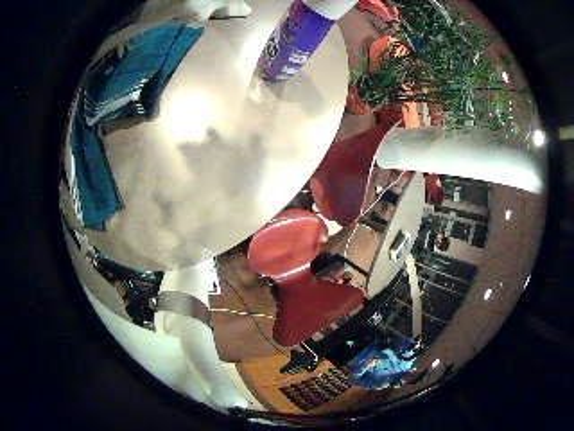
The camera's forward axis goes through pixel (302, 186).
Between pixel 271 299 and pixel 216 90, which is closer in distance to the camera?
pixel 216 90

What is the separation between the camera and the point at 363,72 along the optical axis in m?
0.92

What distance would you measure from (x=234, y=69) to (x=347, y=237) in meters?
2.49

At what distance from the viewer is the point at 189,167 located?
15.7cm

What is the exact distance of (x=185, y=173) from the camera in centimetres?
15.5

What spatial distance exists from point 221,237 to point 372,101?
1397mm

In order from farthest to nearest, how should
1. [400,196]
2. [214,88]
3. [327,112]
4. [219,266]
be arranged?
[219,266] → [400,196] → [327,112] → [214,88]

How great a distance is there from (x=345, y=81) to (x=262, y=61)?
20.9cm

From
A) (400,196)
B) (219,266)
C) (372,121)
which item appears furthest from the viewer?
(372,121)

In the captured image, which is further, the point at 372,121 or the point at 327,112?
the point at 372,121

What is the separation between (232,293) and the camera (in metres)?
1.07

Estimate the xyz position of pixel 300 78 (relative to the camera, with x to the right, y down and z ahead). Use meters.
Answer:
(-0.009, -0.205, 0.227)

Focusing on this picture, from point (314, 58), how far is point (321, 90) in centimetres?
8.5

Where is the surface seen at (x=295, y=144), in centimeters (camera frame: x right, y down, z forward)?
(-1.9, -6.8, 24.2)

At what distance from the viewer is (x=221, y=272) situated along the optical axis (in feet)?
3.46

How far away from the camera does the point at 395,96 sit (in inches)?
36.88

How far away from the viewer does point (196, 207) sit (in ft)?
0.55

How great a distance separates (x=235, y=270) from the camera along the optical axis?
114.7 cm

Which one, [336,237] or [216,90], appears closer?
[216,90]

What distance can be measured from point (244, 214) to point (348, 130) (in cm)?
171.8

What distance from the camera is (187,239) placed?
161 millimetres

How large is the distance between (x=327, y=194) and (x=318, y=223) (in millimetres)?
376

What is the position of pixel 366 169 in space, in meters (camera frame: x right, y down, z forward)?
(0.184, -0.035, 0.379)
